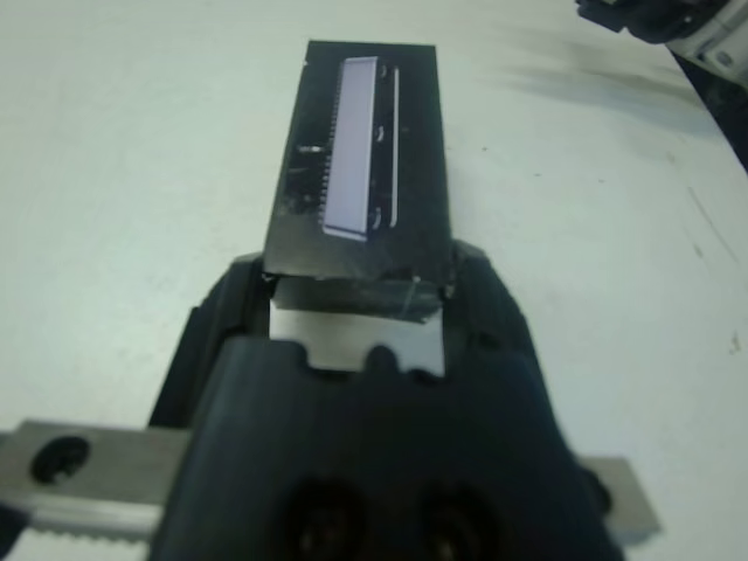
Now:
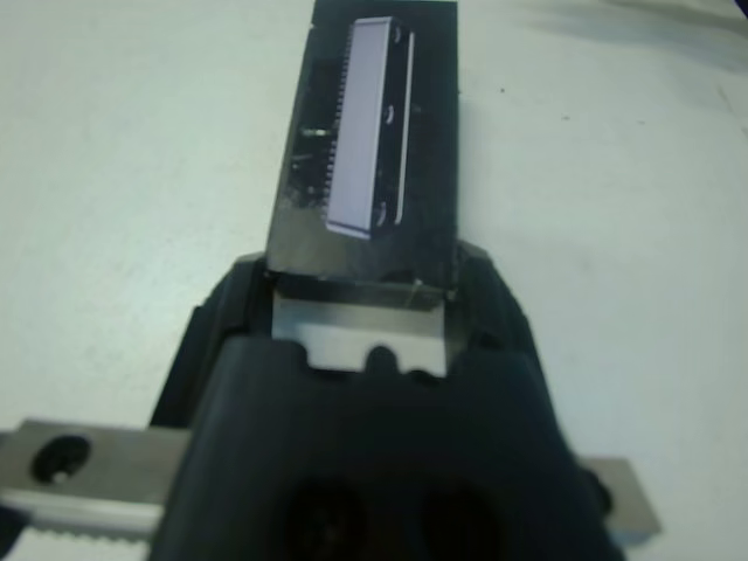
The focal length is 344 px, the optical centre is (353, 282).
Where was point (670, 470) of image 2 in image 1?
[600, 442]
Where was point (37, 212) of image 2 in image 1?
[73, 207]
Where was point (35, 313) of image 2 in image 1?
[65, 290]
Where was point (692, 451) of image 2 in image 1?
[619, 428]
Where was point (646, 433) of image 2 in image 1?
[579, 410]
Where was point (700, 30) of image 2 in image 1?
[647, 94]
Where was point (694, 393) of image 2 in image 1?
[622, 381]
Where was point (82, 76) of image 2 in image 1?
[118, 100]
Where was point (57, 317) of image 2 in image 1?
[85, 293]
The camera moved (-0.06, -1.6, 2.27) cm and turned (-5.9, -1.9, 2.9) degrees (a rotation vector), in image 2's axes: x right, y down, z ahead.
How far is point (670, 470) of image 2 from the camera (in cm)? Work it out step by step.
In image 1: (600, 442)
Lens distortion: too large to triangulate
Estimated depth ≈ 9.7 cm
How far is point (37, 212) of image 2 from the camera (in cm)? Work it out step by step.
In image 1: (73, 207)
Lens distortion: small
With the camera's turn undone = (73, 207) rotated by (5.9, 1.9, -2.9) degrees = (80, 186)
Disparity in x = 80 - 37 = 43 px
Pixels from centre = 80 - 353 = -273 px
Depth = (focal length · move right - pixels from centre · move ahead) / disparity = (344 · (-0.06) - (-273) · 2.27) / 43 = (-20.64 - (-619.71)) / 43 = 599.07 / 43 = 13.9 cm
